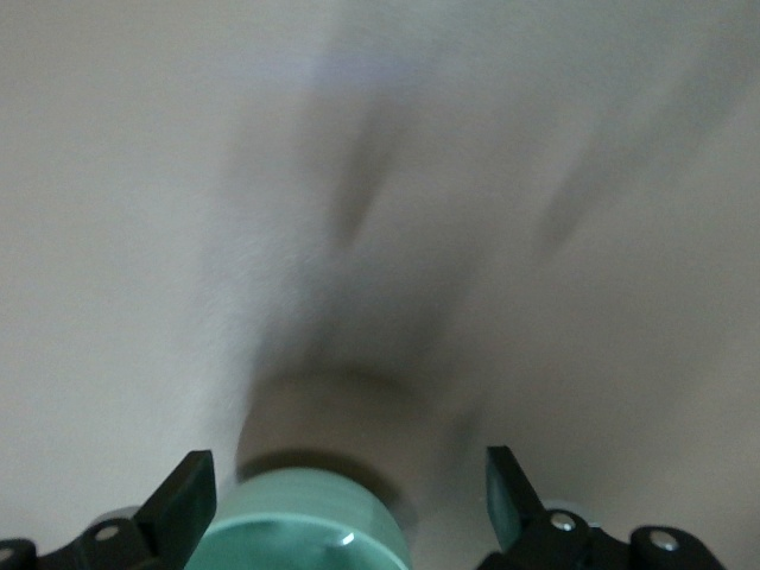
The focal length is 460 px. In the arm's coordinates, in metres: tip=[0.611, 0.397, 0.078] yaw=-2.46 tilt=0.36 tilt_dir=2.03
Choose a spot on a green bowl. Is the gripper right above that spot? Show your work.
Green bowl: at (291, 519)
Where the gripper would land: (372, 336)
Gap right in the image ≈ -0.029 m
Gap up in the image ≈ -0.052 m
Image right, in the arm's axes = (cos(yaw), sin(yaw)) = (cos(-2.46), sin(-2.46)) = (-0.777, -0.630)
Image up, in the arm's axes = (-sin(yaw), cos(yaw)) = (0.630, -0.777)
Move = gap right × image right + gap up × image up = -0.029 × (-0.777, -0.630) + (-0.052) × (0.630, -0.777) = (-0.010, 0.059) m
Goal = tip + move = (0.611, 0.397) + (-0.010, 0.059) = (0.601, 0.456) m
Distance to move = √((-0.010)² + 0.059²) = 0.060 m
Lined up (within 0.02 m)? 0.060 ≥ 0.02, so no
